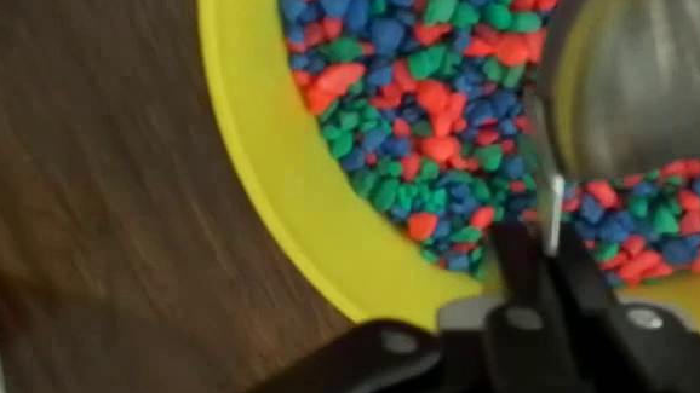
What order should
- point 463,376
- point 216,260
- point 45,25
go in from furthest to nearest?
point 216,260 > point 45,25 > point 463,376

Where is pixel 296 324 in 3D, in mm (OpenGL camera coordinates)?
(-16, -38, -266)

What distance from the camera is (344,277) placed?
19.1cm

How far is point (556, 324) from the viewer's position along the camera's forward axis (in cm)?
12.6

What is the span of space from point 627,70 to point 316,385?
0.066 meters

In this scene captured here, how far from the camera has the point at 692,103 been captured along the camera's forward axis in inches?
5.18

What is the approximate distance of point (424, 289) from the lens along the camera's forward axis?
0.206 meters

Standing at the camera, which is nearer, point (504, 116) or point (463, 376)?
point (463, 376)

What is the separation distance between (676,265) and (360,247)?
0.077 m

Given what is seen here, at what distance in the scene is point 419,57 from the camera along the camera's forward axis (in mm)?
202

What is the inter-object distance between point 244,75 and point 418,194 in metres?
0.053

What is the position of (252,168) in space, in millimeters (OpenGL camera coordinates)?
(-19, 6, -178)

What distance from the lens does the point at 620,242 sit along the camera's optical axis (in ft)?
0.686

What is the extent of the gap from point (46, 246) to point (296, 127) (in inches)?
4.00

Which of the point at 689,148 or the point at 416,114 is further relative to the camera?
the point at 416,114

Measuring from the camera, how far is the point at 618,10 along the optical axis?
13.0 centimetres

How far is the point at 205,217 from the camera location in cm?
25.4

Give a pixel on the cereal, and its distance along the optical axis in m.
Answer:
[423,3], 0.198 m
